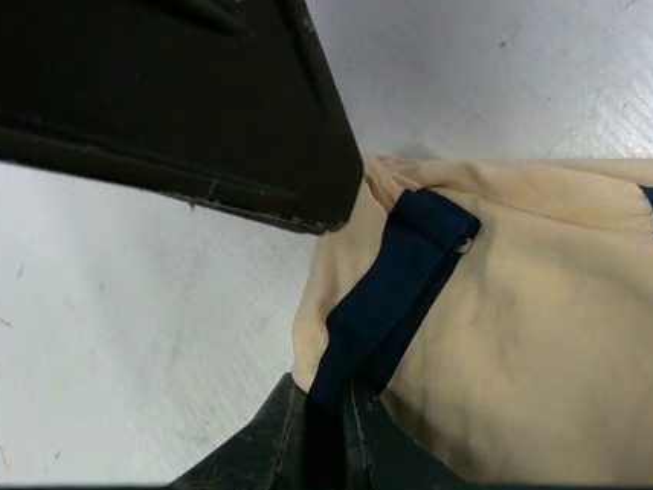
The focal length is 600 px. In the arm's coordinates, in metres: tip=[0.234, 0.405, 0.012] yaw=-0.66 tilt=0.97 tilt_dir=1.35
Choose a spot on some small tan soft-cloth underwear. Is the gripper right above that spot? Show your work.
Small tan soft-cloth underwear: at (566, 362)
Spot straight below the gripper: (337, 374)
Offset right in the image ≈ 0.058 m
Offset up in the image ≈ 0.007 m
Image right, in the arm's axes = (cos(yaw), sin(yaw)) = (cos(-0.66), sin(-0.66)) = (0.790, -0.613)
Image up, in the arm's axes = (-sin(yaw), cos(yaw)) = (0.613, 0.790)
Move = offset right × image right + offset up × image up = 0.058 × (0.790, -0.613) + 0.007 × (0.613, 0.790) = (0.050, -0.030) m
Target = tip + move = (0.234, 0.405) + (0.050, -0.030) = (0.284, 0.375) m
Distance to move = √(0.050² + (-0.030)²) = 0.058 m
Lined up (within 0.02 m)? 0.058 ≥ 0.02, so no
